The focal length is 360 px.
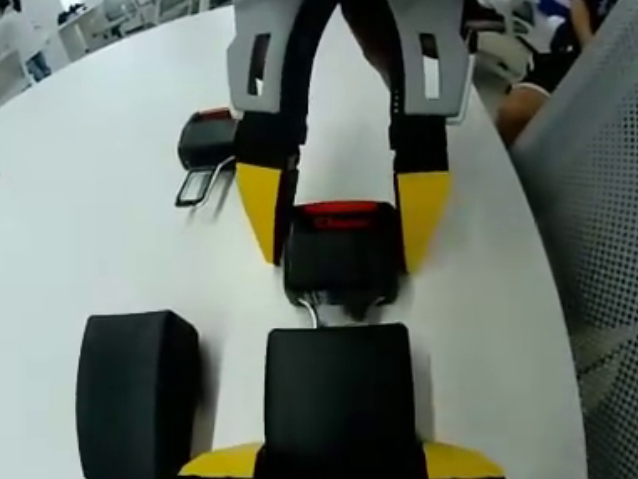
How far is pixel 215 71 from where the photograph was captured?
33.1 centimetres

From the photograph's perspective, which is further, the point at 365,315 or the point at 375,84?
the point at 375,84

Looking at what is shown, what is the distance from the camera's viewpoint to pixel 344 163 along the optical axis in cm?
21.5

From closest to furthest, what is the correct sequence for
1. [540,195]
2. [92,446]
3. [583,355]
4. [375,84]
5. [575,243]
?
[92,446], [583,355], [575,243], [540,195], [375,84]

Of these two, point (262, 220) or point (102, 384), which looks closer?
point (102, 384)

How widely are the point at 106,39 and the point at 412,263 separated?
4157 millimetres

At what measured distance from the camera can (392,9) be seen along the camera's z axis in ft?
0.384

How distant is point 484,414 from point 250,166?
5.77 inches

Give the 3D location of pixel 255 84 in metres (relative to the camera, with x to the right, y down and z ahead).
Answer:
(-0.029, -0.071, 0.151)

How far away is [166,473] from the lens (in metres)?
0.105

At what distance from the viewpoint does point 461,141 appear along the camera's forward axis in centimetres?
21.9

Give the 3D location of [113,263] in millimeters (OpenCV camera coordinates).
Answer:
(-125, 12, 190)

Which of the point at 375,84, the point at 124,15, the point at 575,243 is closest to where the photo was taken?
the point at 575,243

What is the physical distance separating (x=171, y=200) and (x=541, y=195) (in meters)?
0.241

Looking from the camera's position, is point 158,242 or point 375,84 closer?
point 158,242

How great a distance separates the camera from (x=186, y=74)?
1.116ft

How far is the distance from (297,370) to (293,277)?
4.6 centimetres

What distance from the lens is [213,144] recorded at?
0.215 meters

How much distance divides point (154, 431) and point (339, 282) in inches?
3.73

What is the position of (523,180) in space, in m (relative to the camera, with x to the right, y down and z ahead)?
(0.141, -0.044, 0.218)

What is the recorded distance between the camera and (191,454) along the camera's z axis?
12.4 centimetres

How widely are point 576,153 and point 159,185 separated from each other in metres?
0.272

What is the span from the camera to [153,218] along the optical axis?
0.208m
